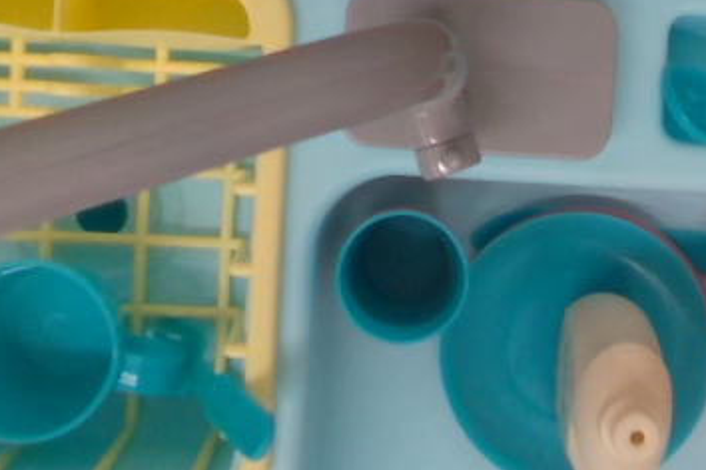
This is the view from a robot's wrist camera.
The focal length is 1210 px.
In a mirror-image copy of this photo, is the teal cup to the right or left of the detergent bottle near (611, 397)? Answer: right
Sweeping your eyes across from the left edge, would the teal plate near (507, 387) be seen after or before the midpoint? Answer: after
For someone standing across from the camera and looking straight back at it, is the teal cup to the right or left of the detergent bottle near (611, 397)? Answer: right
